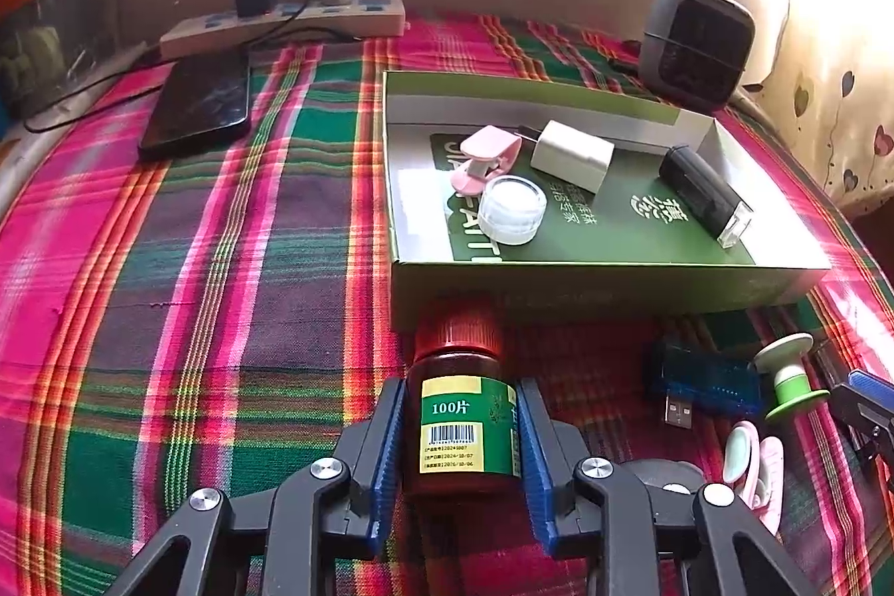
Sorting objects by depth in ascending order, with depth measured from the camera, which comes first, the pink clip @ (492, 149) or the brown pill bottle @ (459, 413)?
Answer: the brown pill bottle
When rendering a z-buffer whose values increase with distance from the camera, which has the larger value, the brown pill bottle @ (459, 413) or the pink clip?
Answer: the pink clip
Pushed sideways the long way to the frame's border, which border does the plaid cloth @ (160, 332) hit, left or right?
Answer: right
